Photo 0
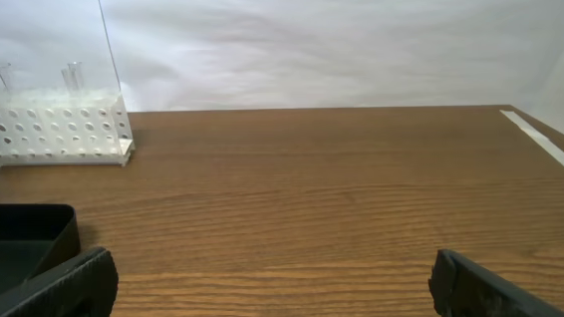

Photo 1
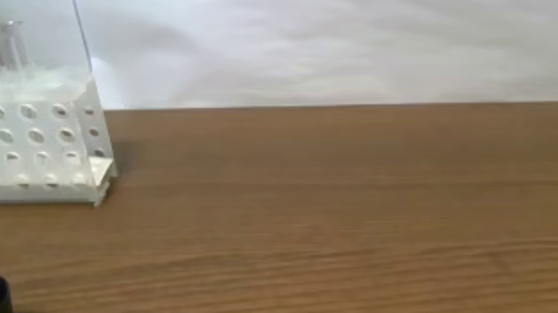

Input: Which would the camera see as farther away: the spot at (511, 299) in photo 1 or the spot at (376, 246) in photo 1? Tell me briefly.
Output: It would be the spot at (376, 246) in photo 1.
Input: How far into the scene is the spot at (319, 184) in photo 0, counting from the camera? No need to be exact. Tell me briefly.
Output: 425 millimetres or so.
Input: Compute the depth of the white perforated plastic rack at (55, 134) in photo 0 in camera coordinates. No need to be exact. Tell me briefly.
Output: Roughly 424 millimetres.
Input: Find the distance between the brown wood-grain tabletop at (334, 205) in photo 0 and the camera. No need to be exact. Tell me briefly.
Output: I'd estimate 389 millimetres.
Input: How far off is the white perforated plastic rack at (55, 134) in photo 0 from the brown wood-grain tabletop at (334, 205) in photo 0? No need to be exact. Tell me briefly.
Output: Estimated: 376 millimetres.
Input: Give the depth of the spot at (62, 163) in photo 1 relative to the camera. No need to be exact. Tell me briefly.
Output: The spot at (62, 163) in photo 1 sits about 473 millimetres away.
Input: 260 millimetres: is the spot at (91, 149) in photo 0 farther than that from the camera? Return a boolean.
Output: true
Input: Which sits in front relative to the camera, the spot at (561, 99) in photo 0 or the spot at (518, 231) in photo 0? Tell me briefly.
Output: The spot at (518, 231) in photo 0 is the nearer one.
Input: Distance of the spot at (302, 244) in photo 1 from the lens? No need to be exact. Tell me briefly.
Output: It's 416 millimetres away.
